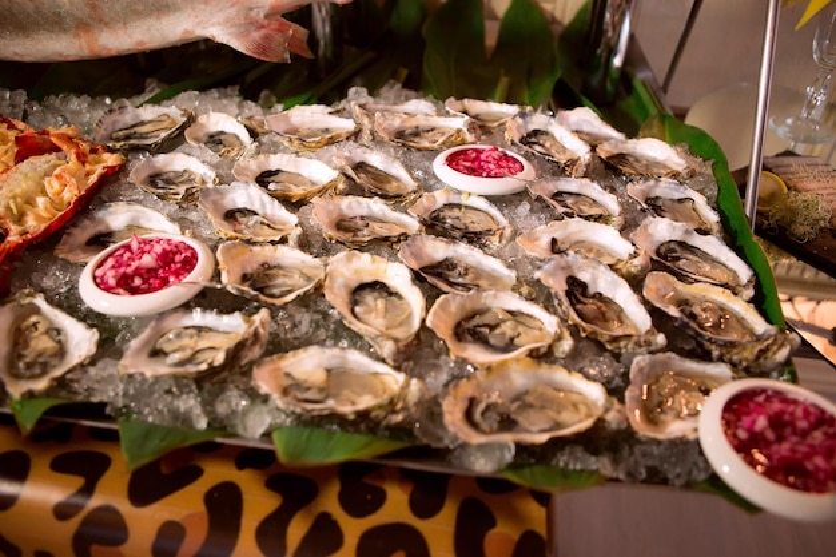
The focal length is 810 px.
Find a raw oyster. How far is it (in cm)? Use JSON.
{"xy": [335, 384], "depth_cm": 46.9}
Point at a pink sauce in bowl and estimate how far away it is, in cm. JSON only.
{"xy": [146, 274], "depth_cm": 51.4}
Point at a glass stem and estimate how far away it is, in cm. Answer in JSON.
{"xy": [816, 95], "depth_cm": 83.7}
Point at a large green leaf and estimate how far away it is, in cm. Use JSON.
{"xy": [329, 446], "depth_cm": 43.7}
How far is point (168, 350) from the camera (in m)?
0.479
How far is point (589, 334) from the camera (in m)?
0.490
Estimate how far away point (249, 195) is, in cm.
59.4
